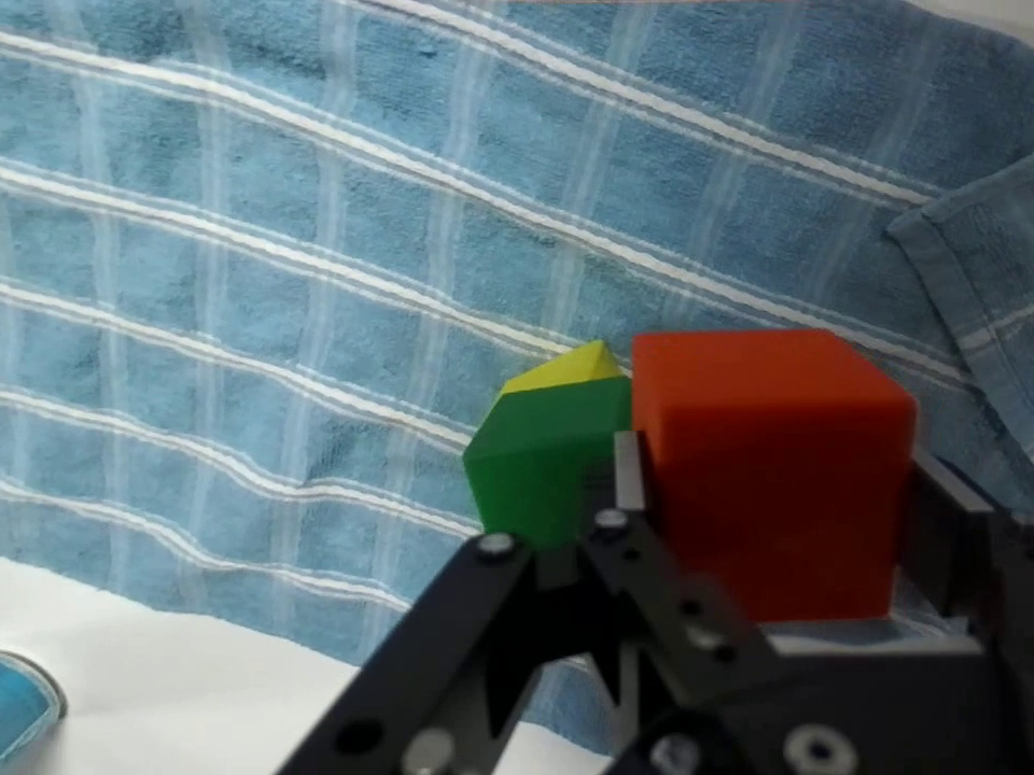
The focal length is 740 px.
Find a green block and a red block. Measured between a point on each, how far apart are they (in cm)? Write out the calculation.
Green block: at (544, 437), depth: about 22.9 cm
Red block: at (773, 421), depth: about 13.8 cm
Gap across the image: about 5.3 cm
Depth gap = 22.9 - 13.8 = 9.1 cm
Distance = sqrt(gap across the image^2 + depth gap^2) = sqrt(5.3^2 + 9.1^2) = 10.5 cm
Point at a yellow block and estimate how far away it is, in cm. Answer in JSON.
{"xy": [587, 364], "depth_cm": 29.3}
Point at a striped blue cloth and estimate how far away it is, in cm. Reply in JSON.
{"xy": [305, 206], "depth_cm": 30.4}
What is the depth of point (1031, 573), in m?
0.102
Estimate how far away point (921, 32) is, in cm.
25.0
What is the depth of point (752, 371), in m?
0.155
